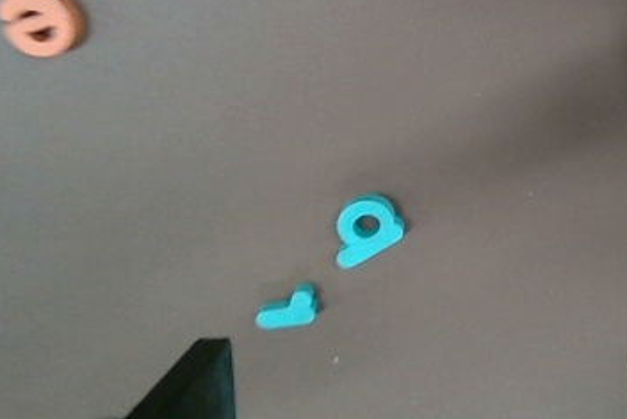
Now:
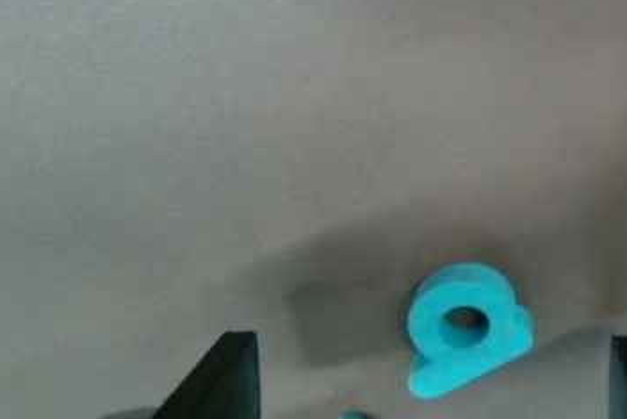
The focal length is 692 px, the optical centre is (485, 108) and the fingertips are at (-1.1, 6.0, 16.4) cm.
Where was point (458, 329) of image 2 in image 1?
[363, 227]
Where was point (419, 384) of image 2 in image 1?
[342, 259]
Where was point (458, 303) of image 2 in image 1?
[364, 213]
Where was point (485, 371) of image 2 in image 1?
[378, 251]
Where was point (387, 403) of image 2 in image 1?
[324, 272]
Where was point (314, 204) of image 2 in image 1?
[285, 162]
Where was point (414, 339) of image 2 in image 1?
[340, 234]
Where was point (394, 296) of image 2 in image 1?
[329, 212]
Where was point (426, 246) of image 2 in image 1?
[347, 184]
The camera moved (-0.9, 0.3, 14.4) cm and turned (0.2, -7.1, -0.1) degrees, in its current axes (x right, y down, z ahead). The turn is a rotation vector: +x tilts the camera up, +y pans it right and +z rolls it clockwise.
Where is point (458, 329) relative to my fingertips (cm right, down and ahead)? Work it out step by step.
Match in image 1: (363, 227)
Lens distortion: small
Without the rotation = (363, 227) rotated by (-0.2, 7.1, 0.1) degrees = (450, 228)
Parallax in y = 228 − 329 = -101 px
Pixels from centre = 228 − 108 = 120 px
Depth = (focal length × move down − pixels from centre × move ahead) ÷ parallax = (692 × 0.3 − 120 × 14.4) ÷ (-101) = (207.6 − 1728) ÷ (-101) = -1520.4 ÷ (-101) = 15.1 cm
Right of the camera = (x − centre x) × depth ÷ focal length = (458 − 485) × 15.1 ÷ 692 = -0.6 cm
Down from the camera = (y − centre y) × depth ÷ focal length = (329 − 108) × 15.1 ÷ 692 = 4.8 cm
From the fingertips = (right, down, depth) − fingertips = (-0.6, 4.8, 15.1) − (-1.1, 6.0, 16.4) = (0.5, -1.2, -1.3) cm
Between the fingers? maybe
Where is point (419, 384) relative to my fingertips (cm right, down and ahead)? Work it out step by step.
Match in image 1: (342, 259)
Lens distortion: small
Without the rotation = (342, 259) rotated by (-0.2, 7.1, 0.1) degrees = (429, 259)
Parallax in y = 259 − 384 = -125 px
Pixels from centre = 259 − 108 = 151 px
Depth = (focal length × move down − pixels from centre × move ahead) ÷ parallax = (692 × 0.3 − 151 × 14.4) ÷ (-125) = (207.6 − 2174.4) ÷ (-125) = -1966.8 ÷ (-125) = 15.7 cm
Right of the camera = (x − centre x) × depth ÷ focal length = (419 − 485) × 15.7 ÷ 692 = -1.5 cm
Down from the camera = (y − centre y) × depth ÷ focal length = (384 − 108) × 15.7 ÷ 692 = 6.3 cm
From the fingertips = (right, down, depth) − fingertips = (-1.5, 6.3, 15.7) − (-1.1, 6.0, 16.4) = (-0.4, 0.3, -0.7) cm
Between the fingers? yes
